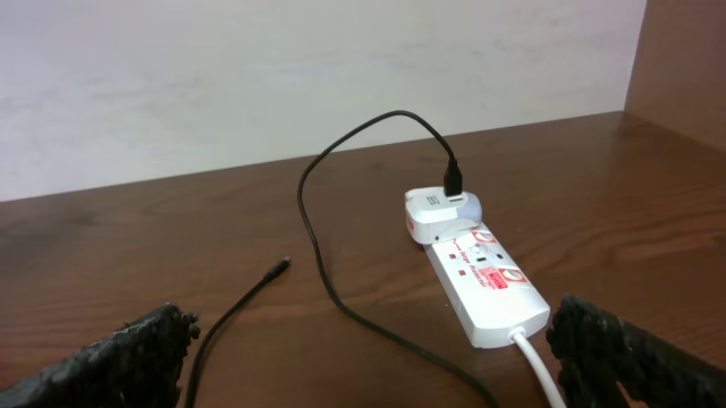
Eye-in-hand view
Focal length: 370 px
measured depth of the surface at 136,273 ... 401 millimetres
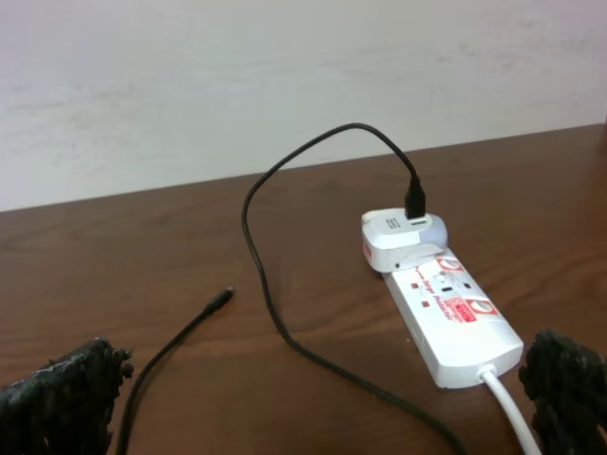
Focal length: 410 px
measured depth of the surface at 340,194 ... 542 millimetres
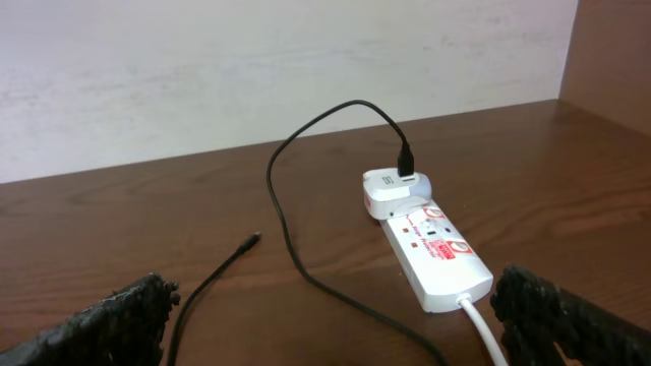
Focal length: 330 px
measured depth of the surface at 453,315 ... 274 millimetres
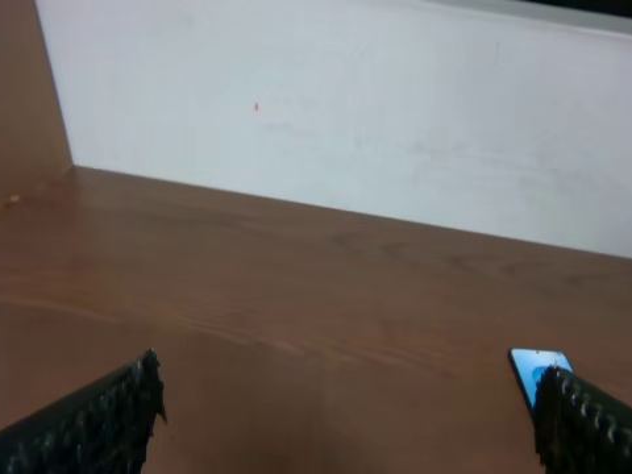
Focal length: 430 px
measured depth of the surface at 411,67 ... 644 millimetres
